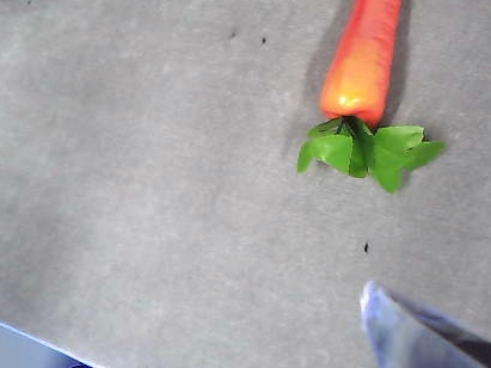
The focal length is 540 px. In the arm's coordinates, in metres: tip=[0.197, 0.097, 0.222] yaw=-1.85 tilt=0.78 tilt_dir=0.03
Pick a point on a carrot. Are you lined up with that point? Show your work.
Carrot: at (367, 34)
Spot straight below the gripper: (277, 358)
Error right in the picture ~ 0.070 m
Error up in the picture ~ 0.193 m
Picture right, in the arm's axes = (cos(yaw), sin(yaw)) = (cos(-1.85), sin(-1.85)) = (-0.276, -0.961)
Picture up, in the arm's axes = (-sin(yaw), cos(yaw)) = (0.961, -0.276)
Move = error right * picture right + error up * picture up = 0.070 * (-0.276, -0.961) + 0.193 * (0.961, -0.276) = (0.166, -0.121) m
New position = tip + move = (0.197, 0.097) + (0.166, -0.121) = (0.363, -0.024) m
Length of the move = sqrt(0.166**2 + (-0.121)**2) = 0.205 m
Lined up (within 0.02 m)? 0.205 >= 0.02, so no
